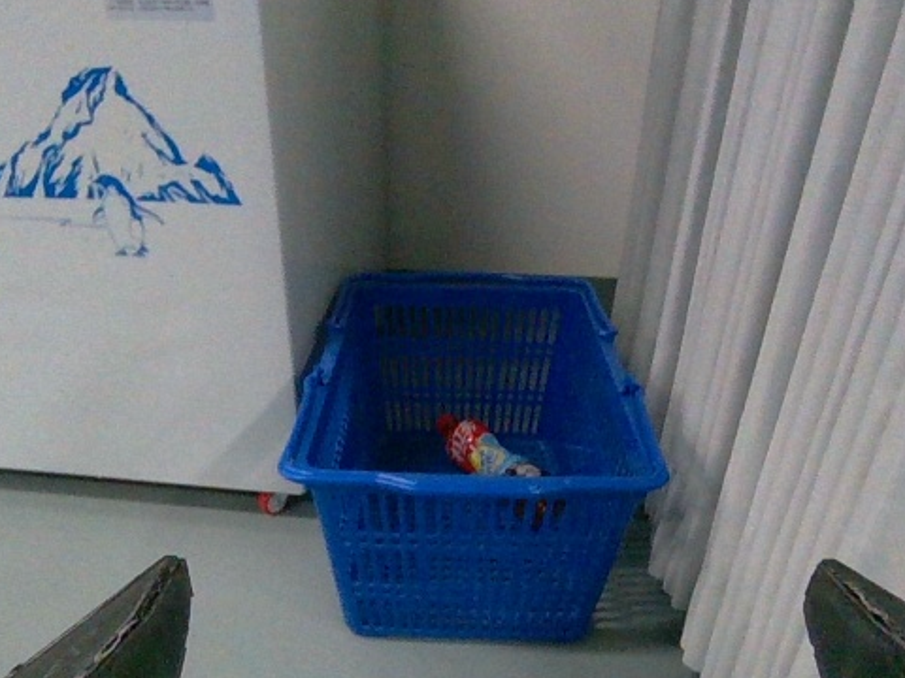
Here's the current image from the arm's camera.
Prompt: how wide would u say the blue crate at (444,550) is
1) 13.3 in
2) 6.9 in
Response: 1

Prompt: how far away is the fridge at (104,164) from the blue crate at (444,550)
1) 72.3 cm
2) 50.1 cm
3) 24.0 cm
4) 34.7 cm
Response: 2

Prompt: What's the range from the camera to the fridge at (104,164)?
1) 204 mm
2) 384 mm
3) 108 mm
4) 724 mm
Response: 4

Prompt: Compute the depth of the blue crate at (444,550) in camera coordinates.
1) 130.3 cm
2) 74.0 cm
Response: 2

